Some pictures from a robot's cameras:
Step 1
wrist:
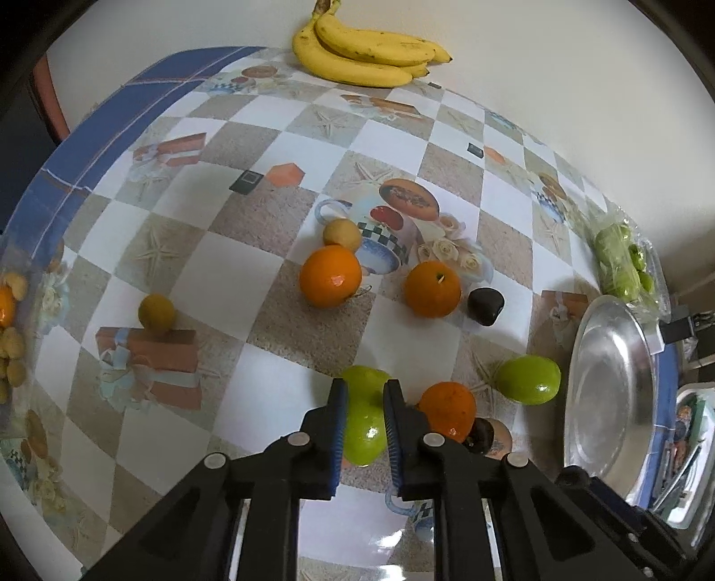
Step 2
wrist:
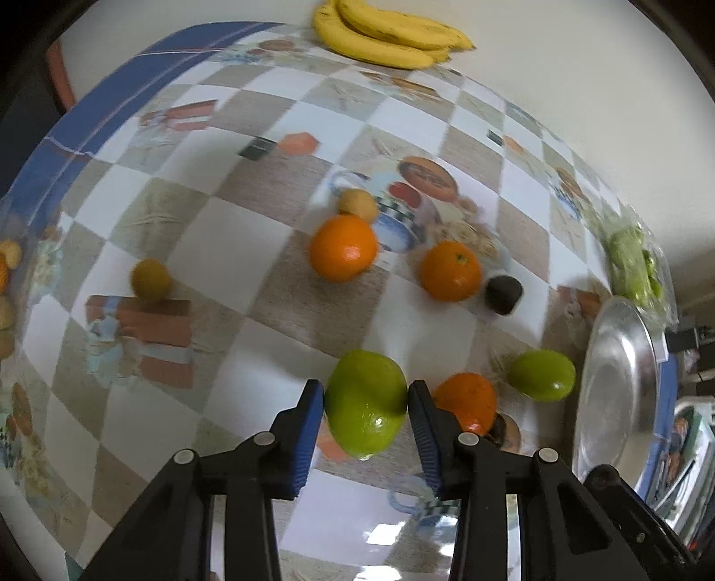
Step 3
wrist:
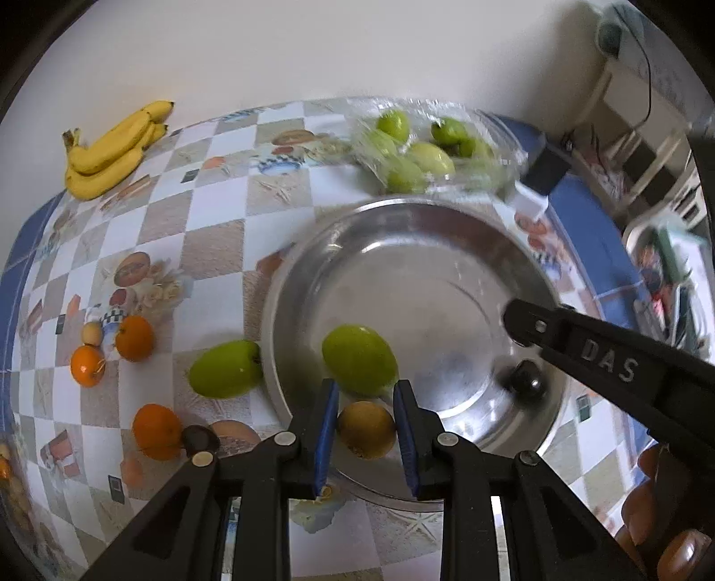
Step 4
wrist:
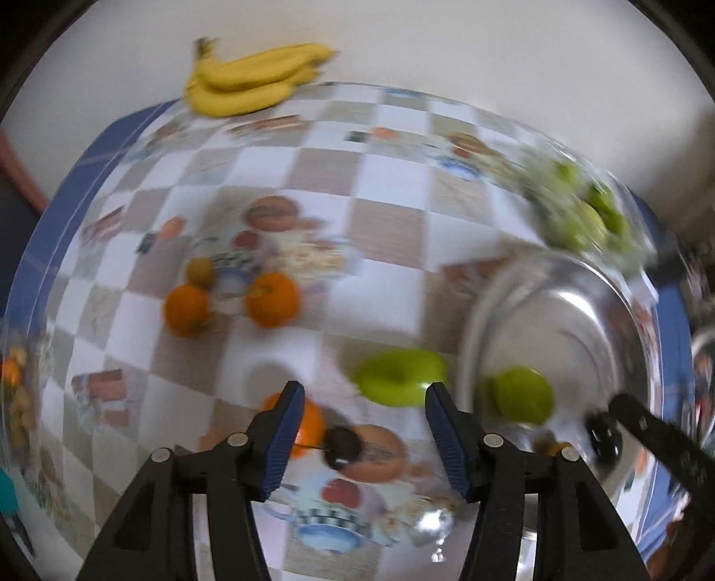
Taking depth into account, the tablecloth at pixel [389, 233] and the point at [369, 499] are 201 mm apart.
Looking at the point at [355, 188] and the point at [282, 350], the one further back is the point at [355, 188].
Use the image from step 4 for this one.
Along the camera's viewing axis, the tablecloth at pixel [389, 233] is 217 mm out.
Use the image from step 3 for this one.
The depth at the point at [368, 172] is 270 mm.
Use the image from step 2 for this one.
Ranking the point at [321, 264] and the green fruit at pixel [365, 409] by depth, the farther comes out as the point at [321, 264].
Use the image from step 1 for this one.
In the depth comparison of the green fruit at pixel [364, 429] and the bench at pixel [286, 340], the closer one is the green fruit.
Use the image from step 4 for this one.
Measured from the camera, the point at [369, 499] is 153 mm away.
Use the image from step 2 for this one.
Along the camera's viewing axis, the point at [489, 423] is 127 mm out.
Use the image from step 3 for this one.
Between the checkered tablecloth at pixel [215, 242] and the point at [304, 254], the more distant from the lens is the checkered tablecloth at pixel [215, 242].
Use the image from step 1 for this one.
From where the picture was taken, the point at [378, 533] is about 137 mm away.
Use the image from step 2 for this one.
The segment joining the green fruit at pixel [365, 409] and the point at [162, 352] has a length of 119 mm.
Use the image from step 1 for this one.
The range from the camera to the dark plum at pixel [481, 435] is 150 mm.
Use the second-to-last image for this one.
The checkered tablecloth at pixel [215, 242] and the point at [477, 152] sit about 291 mm from each other.
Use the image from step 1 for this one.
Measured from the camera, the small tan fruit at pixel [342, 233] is 168 mm away.
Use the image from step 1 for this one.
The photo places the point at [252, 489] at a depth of 62 mm.
